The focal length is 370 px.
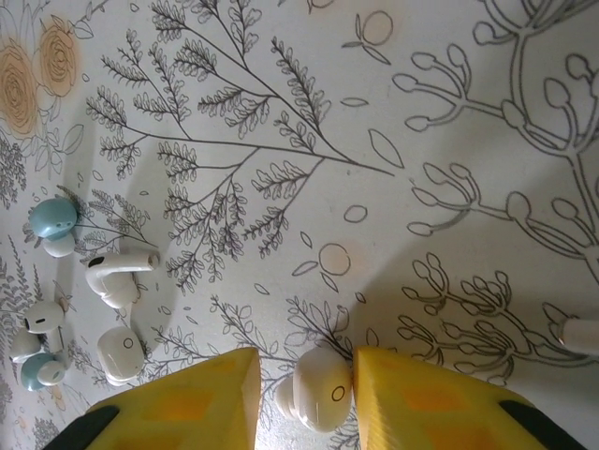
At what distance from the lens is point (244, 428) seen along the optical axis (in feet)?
0.239

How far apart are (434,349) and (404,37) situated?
0.070 m

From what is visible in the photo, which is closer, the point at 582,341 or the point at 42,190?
the point at 582,341

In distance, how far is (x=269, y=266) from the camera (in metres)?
0.108

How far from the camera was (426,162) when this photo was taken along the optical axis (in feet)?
0.258

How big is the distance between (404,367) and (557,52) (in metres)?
0.066

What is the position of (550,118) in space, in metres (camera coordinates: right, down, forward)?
(0.045, -0.019, 0.066)

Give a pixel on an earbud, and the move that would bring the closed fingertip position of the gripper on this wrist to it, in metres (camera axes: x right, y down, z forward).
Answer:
[323, 403], offset (0.004, 0.009, -0.002)

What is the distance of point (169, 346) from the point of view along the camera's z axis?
0.466 ft

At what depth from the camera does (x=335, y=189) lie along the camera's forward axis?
0.300ft

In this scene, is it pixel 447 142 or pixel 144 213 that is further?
pixel 144 213

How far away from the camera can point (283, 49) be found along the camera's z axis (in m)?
0.091

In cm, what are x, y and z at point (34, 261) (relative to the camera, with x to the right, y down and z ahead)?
(-14.3, 1.9, 19.2)

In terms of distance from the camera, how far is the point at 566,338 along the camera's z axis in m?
0.068

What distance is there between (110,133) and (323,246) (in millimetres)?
95

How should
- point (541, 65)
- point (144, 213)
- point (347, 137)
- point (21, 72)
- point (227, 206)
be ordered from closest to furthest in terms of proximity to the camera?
point (541, 65) → point (347, 137) → point (227, 206) → point (144, 213) → point (21, 72)

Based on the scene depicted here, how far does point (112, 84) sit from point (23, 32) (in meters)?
0.064

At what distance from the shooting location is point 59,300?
0.186 metres
